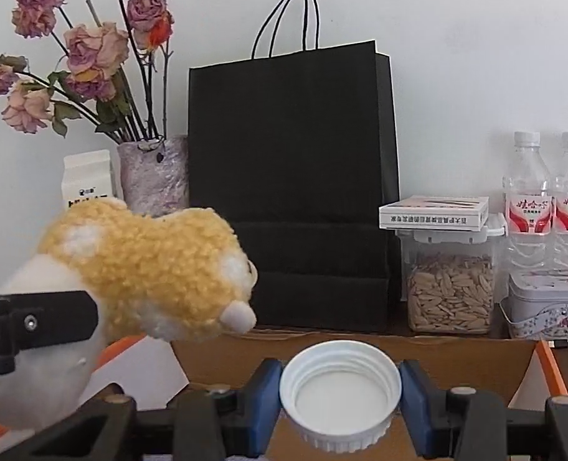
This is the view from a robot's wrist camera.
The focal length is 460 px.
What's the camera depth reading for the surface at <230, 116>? It's about 55.6 cm away.
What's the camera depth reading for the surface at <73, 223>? It's about 19.0 cm away.
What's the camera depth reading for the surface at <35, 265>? It's about 17.3 cm away.
